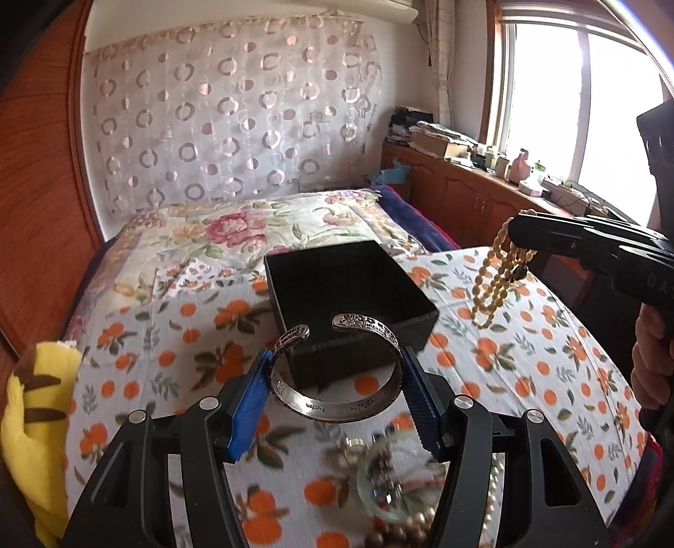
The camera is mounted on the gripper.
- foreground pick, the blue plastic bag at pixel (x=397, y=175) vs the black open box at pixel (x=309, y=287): black open box
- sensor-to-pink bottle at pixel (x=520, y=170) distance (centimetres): 114.6
